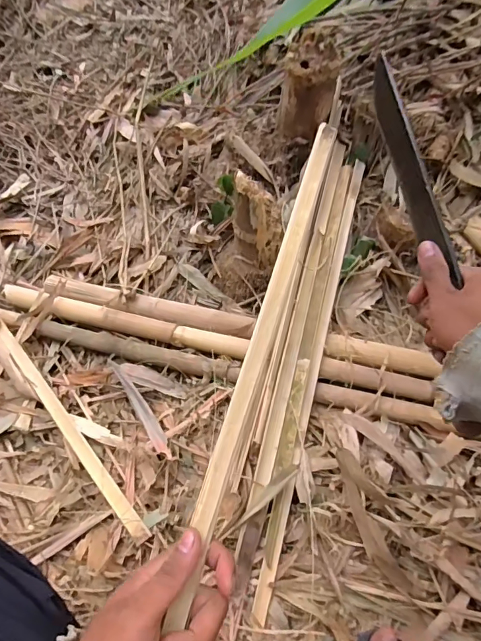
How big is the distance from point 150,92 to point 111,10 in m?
0.815

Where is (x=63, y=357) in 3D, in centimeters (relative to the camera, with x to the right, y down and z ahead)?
(-36.2, 7.5, 88.4)

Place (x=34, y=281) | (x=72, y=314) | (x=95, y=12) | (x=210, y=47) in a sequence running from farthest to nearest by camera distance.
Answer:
(x=95, y=12)
(x=210, y=47)
(x=34, y=281)
(x=72, y=314)

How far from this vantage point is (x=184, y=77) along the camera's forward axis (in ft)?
4.942

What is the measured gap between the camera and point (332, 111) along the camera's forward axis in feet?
3.384

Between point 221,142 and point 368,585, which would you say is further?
point 221,142

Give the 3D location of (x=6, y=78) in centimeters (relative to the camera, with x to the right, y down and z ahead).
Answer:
(-81.5, -84.3, 150.7)

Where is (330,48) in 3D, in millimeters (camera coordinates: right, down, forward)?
(194, -590, 937)

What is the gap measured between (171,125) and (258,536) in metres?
1.215

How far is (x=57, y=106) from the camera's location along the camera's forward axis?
4.655 feet

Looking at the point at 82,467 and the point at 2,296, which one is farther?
the point at 2,296

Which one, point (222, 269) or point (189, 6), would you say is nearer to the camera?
point (222, 269)

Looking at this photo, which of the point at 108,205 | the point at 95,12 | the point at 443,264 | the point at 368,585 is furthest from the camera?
the point at 95,12

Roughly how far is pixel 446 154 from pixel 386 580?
2.895ft

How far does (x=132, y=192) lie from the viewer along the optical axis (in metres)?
1.184

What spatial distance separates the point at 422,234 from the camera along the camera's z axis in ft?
1.297

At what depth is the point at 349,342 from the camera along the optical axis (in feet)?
2.741

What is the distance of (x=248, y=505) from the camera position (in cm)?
67.5

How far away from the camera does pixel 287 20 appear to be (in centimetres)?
132.9

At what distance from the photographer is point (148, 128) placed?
4.586ft

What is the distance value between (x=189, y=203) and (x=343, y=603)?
0.962 m

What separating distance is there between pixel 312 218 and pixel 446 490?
0.565 metres

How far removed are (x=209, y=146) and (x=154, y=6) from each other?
1.289 metres
